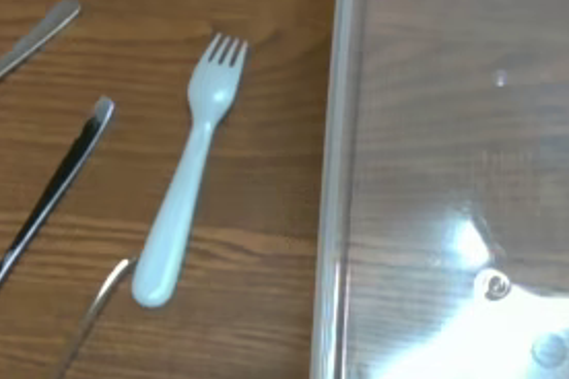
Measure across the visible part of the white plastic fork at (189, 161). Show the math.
Real size ≈ 15.9 cm
Edges: (144, 306), (228, 38)
Apparent size = sqrt((228 - 144)^2 + (306 - 38)^2) = 281 px
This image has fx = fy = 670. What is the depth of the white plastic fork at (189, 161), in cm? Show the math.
Distance from the camera = focal length * real size / apparent size = 670 * 15.9 / 281 = 37.9 cm
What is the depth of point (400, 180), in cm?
36.5
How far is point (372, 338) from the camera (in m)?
0.345
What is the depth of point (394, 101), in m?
0.375
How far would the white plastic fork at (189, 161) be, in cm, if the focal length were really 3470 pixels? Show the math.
Distance from the camera = focal length * real size / apparent size = 3470 * 15.9 / 281 = 196.3 cm
